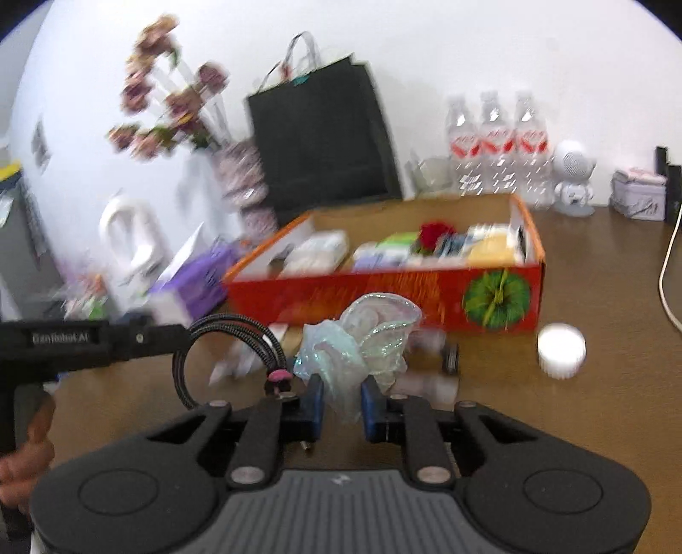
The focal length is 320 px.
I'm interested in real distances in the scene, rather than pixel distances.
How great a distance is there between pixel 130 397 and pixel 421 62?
71.9 cm

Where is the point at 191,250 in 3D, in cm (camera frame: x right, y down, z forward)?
(-22.6, -8.5, 43.1)

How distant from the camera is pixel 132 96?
1.395 feet

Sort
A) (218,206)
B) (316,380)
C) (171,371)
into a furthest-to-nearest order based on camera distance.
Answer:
(218,206) > (171,371) > (316,380)

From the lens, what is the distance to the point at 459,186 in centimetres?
53.9

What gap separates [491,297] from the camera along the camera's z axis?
0.778 feet

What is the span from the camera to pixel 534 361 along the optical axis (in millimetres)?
220

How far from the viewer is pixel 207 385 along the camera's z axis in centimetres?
30.5

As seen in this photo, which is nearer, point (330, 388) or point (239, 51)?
point (330, 388)

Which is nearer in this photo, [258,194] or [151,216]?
[151,216]

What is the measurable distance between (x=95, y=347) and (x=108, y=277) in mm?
1805

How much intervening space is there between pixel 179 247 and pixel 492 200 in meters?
1.02

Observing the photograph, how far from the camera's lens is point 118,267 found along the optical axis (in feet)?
1.58

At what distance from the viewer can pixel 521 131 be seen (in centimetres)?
42.1

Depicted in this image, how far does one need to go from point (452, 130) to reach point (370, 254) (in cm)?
30.0

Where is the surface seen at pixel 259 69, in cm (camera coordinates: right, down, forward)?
(-19.1, -54.9, 56.0)

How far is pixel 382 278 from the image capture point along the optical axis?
264 mm

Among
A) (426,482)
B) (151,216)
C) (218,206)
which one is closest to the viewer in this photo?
(426,482)

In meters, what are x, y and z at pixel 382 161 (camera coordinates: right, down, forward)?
(0.069, -0.252, 0.503)

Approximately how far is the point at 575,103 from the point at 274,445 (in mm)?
673

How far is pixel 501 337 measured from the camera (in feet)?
0.83

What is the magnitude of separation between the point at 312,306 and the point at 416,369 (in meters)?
0.12

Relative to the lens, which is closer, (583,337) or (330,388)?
(330,388)
